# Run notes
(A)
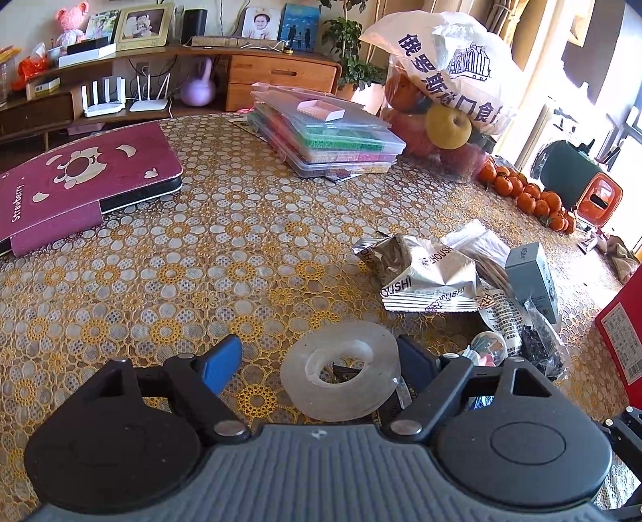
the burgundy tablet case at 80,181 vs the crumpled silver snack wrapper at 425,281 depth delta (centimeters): 3.2
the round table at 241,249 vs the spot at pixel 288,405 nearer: spot at pixel 288,405
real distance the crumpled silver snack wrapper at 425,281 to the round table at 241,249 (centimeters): 13.1
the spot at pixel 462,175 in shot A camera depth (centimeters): 41.8
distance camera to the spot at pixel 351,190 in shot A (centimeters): 31.2
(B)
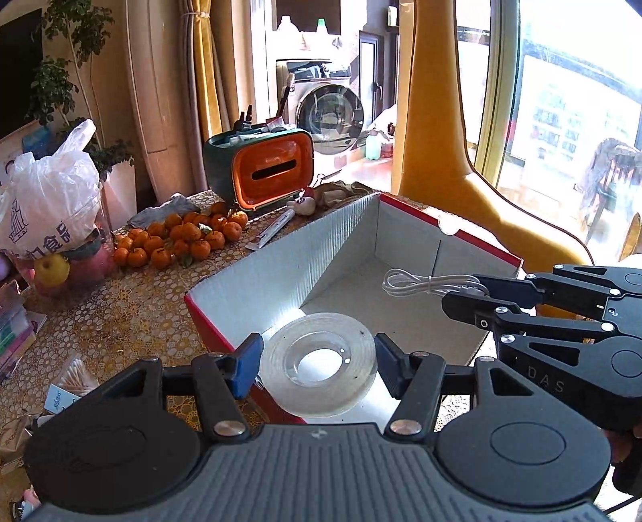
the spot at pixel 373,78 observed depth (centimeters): 215.1
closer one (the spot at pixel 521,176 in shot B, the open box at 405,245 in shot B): open box at 405,245 in shot B
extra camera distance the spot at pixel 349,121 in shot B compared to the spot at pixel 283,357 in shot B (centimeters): 176.6
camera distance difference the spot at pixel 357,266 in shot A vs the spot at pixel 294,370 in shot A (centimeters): 9.1
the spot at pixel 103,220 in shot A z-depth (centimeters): 20.6
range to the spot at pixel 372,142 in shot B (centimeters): 236.3
